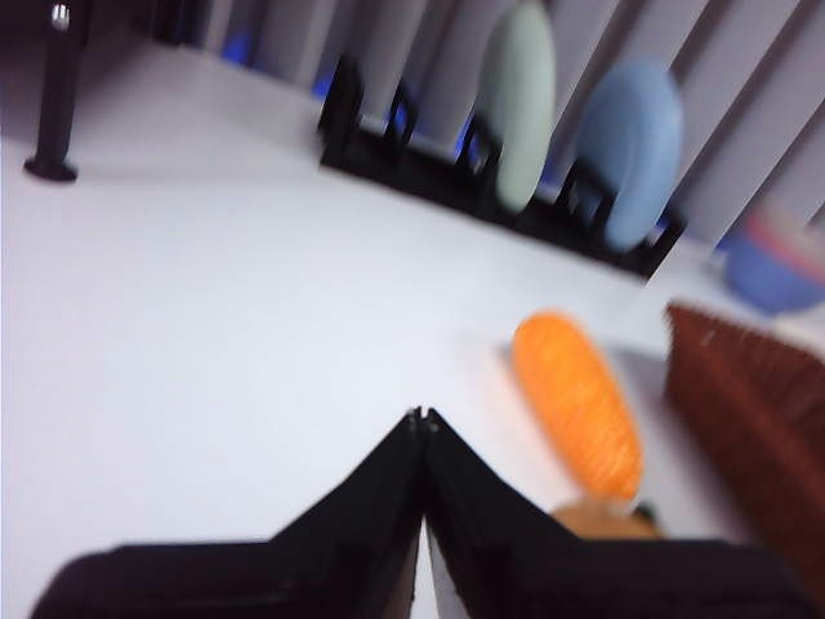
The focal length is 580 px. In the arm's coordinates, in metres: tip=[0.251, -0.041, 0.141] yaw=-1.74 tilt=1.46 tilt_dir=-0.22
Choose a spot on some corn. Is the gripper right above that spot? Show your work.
Corn: pixel (576, 402)
Spot straight below the gripper: below the image
Offset right in the image ≈ 0.126 m
Offset up in the image ≈ 0.165 m
Image right, in the arm's axes = (cos(yaw), sin(yaw)) = (cos(-1.74), sin(-1.74)) = (-0.168, -0.986)
Image up, in the arm's axes = (-sin(yaw), cos(yaw)) = (0.986, -0.168)
Move = offset right × image right + offset up × image up = 0.126 × (-0.168, -0.986) + 0.165 × (0.986, -0.168) = (0.142, -0.152) m
New position = tip + move = (0.251, -0.041) + (0.142, -0.152) = (0.393, -0.193) m
Length of the move = √(0.142² + (-0.152)²) = 0.208 m
Lined up (within 0.02 m)? 0.208 ≥ 0.02, so no
